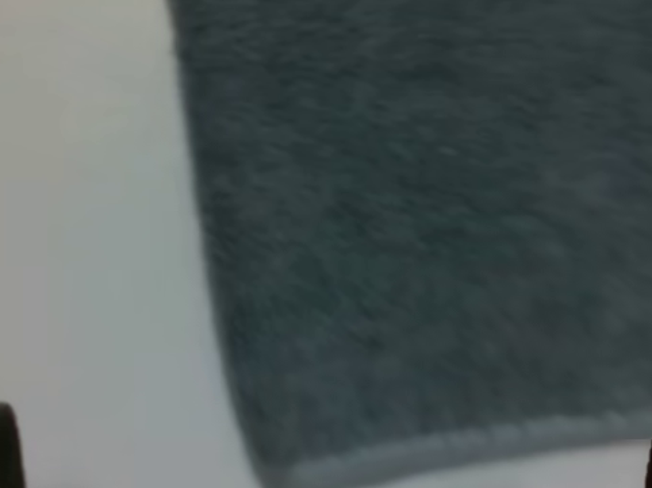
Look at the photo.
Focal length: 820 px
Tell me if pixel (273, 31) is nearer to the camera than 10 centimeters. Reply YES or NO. NO.
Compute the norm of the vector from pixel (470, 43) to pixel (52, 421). 12 centimeters.
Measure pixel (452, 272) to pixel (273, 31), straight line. 7 centimeters.
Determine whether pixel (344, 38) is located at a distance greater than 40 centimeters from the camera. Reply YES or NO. NO.
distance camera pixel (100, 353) 18 centimeters.
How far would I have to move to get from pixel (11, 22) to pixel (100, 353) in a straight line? 7 centimeters.
